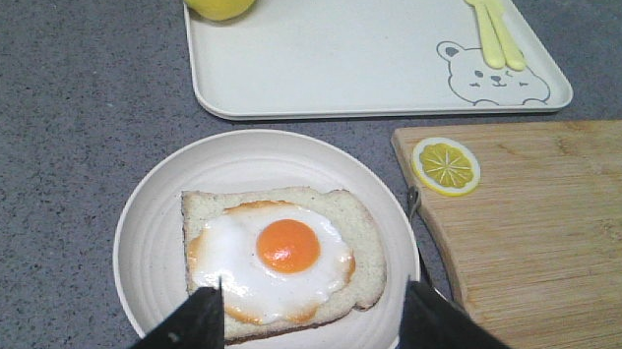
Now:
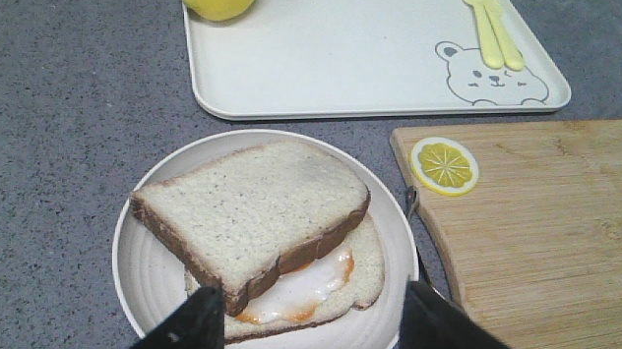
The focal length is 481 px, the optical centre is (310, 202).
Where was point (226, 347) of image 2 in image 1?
[227, 348]
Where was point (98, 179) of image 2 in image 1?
[99, 179]
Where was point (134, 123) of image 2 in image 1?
[134, 123]
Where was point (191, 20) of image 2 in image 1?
[192, 19]
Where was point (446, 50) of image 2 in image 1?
[447, 50]
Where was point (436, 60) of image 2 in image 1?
[437, 60]
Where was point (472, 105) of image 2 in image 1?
[474, 105]
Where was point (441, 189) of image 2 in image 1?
[442, 189]
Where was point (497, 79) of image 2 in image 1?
[498, 79]
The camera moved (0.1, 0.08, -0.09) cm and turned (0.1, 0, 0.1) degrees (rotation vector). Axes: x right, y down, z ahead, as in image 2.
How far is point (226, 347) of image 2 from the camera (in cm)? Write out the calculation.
Match in image 1: (227, 348)
Lens distortion: small
Without the rotation = (227, 348) rotated by (-0.1, 0, -0.1) degrees = (227, 349)
Parallax in y = 349 − 347 = 2 px, too small to triangulate
Estimated depth ≈ 29.8 cm
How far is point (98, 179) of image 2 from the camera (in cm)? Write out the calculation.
Match in image 1: (99, 179)
Lens distortion: small
Without the rotation = (99, 179) rotated by (-0.1, 0, -0.1) degrees = (99, 180)
Parallax in x = 99 − 98 = 1 px, too small to triangulate
Estimated depth ≈ 35.2 cm
